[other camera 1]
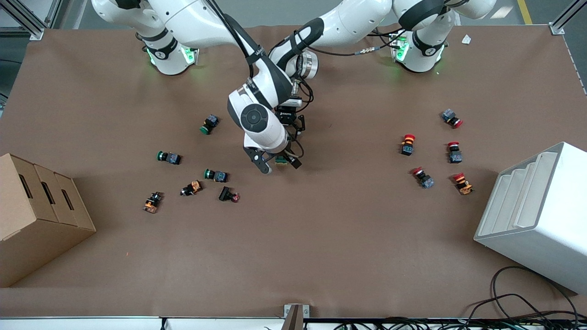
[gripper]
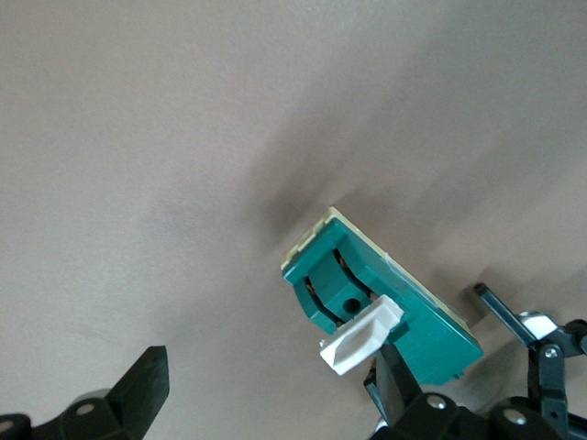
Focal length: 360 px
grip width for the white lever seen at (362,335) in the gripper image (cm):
1.7
